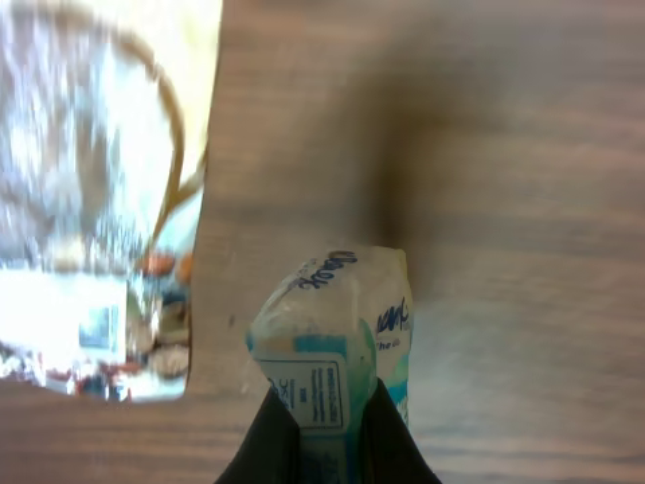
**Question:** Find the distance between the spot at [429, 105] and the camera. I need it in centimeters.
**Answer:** Close to 14.6 cm.

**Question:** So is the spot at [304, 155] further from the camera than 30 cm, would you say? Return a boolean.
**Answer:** false

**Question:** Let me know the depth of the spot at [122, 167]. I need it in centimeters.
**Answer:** Approximately 16.5 cm.

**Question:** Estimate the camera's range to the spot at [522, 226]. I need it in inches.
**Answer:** It's roughly 5.9 in from the lens.

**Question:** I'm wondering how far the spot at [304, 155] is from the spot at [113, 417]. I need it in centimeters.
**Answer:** They're about 17.2 cm apart.

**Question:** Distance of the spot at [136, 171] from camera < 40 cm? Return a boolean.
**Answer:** true

